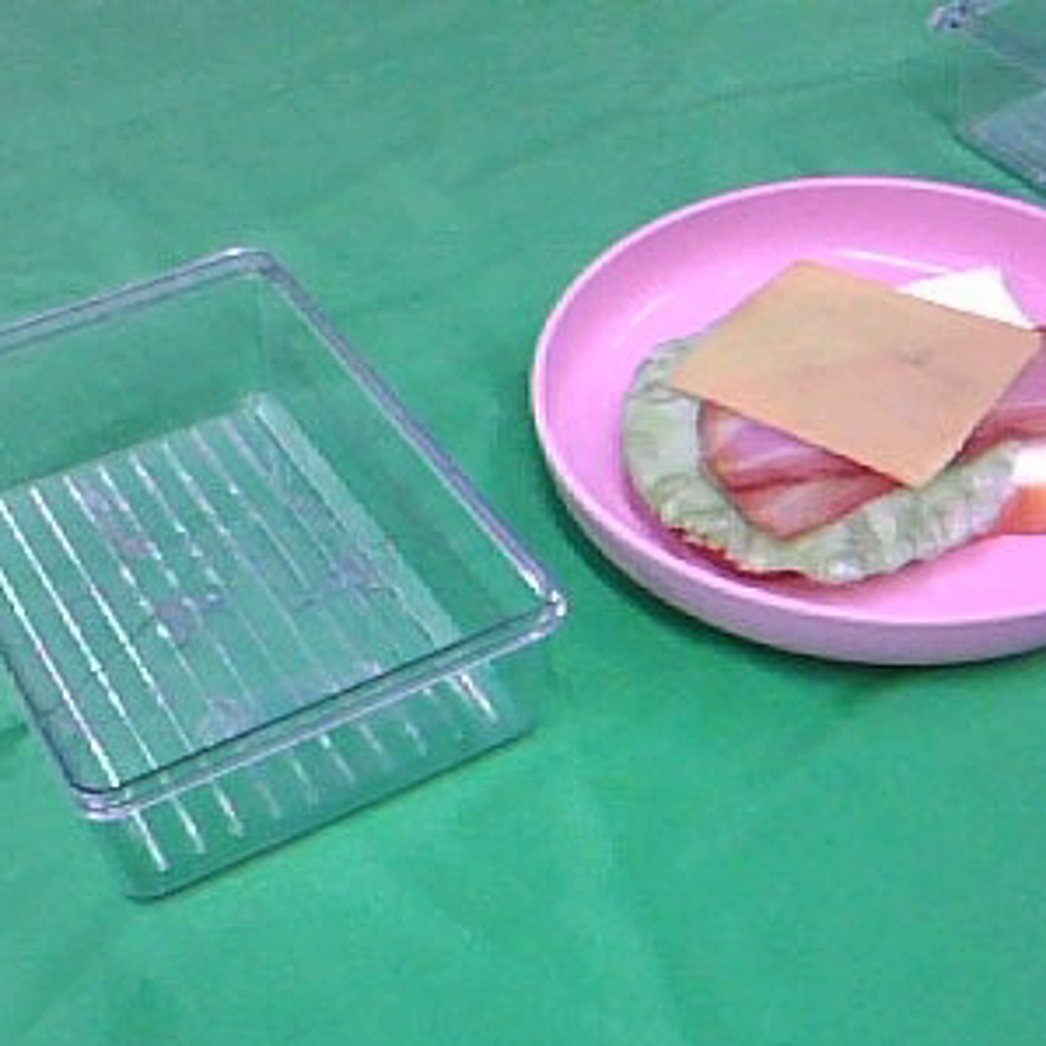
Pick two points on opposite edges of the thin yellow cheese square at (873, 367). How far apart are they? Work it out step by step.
Real size ~ 8.0 cm
Endpoints: (736, 311), (985, 414)
Size in pixels = sqrt((985 - 736)**2 + (414 - 311)**2) = 269 px
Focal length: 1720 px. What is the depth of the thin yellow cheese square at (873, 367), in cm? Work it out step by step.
Depth = focal length * real size / size in pixels = 1720 * 8.0 / 269 = 51.2 cm
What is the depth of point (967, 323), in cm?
50.6
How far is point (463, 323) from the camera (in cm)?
59.3
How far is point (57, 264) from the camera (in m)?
0.63
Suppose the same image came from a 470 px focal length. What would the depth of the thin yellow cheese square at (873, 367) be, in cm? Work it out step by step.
Depth = focal length * real size / size in pixels = 470 * 8.0 / 269 = 14.0 cm
